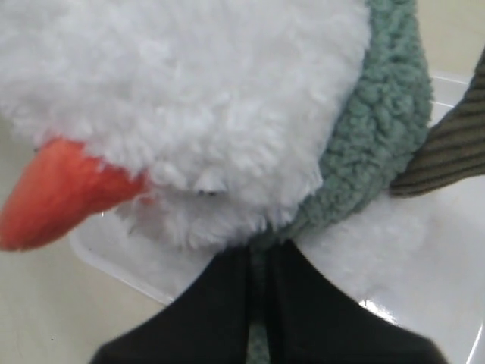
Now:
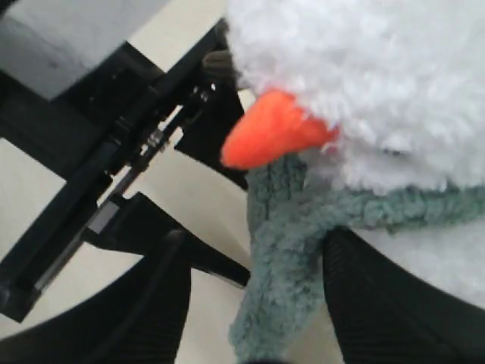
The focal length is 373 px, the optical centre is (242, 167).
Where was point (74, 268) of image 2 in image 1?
out of view
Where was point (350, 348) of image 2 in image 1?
on the gripper
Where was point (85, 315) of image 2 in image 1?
on the gripper
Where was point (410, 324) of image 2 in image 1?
on the gripper
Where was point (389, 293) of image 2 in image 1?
on the gripper
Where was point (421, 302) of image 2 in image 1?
on the gripper
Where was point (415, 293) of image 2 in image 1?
on the gripper
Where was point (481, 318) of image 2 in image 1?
on the gripper
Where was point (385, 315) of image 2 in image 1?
on the gripper
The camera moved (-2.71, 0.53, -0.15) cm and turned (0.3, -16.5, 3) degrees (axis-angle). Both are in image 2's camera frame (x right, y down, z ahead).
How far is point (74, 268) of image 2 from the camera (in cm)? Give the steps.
Match in image 1: out of view, so can't triangulate
Depth by eye ≈ 34.4 cm
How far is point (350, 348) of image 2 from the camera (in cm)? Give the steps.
Match in image 1: it moves with the camera, so can't triangulate
Depth by eye ≈ 9.4 cm
